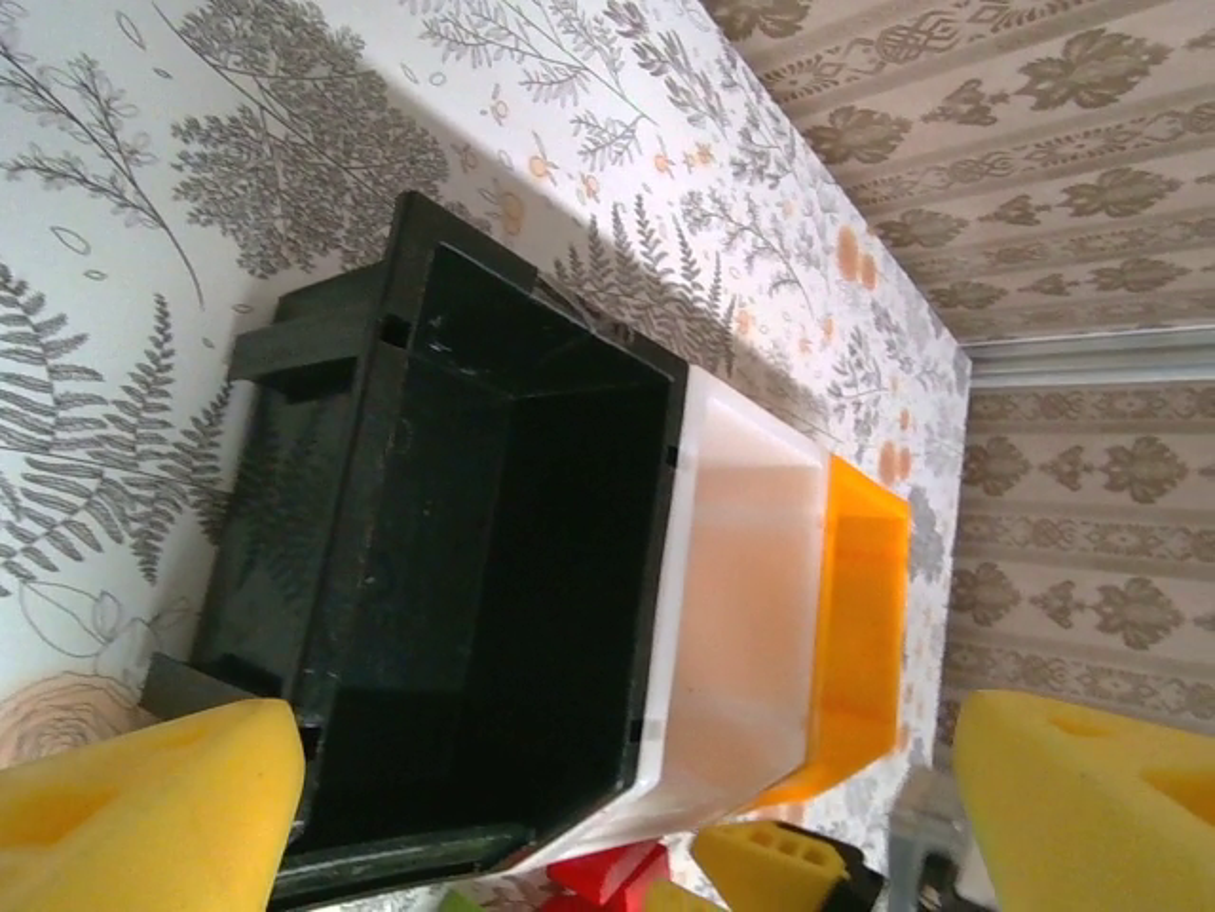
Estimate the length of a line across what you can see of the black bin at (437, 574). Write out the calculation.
Real span ≈ 13.2 cm
Edges: (229, 521), (650, 630)
Span in pixels = √((650 - 229)² + (630 - 521)²) = 435 px
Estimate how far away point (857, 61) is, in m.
0.434
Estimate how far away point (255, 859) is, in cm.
8.3
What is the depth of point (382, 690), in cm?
25.3
